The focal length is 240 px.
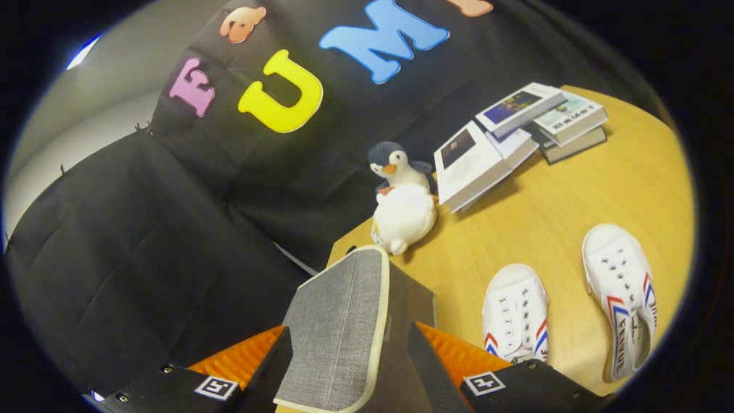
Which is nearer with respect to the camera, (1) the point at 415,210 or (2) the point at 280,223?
(1) the point at 415,210

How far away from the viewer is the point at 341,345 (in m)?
0.20

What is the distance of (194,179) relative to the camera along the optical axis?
0.93 metres

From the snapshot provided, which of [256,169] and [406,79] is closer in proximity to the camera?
[406,79]

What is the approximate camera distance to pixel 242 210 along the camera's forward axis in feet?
3.49

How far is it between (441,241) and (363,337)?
351 mm

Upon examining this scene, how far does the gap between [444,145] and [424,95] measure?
0.686 feet

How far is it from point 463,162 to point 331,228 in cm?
71.5

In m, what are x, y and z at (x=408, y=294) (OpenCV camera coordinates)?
(0.060, 0.139, 0.307)

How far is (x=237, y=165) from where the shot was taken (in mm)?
928

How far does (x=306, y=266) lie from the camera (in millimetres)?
1185

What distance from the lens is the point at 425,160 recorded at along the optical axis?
0.82m

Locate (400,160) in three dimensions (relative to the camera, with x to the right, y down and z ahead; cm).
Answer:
(8.7, -13.6, 60.1)

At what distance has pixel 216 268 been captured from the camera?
83.1 centimetres

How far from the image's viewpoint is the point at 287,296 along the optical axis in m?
0.99

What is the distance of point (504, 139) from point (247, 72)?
880 mm

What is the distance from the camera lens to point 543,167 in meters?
0.40

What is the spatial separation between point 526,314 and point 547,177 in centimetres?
34.0

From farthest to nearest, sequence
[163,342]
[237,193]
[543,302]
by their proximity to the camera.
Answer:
[237,193] > [163,342] > [543,302]

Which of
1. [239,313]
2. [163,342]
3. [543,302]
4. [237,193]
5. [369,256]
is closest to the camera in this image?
[543,302]

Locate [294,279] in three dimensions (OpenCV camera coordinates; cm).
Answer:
(-35.2, 40.6, 107.4)

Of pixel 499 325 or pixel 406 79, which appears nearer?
pixel 499 325

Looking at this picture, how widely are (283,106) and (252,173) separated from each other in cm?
37.3
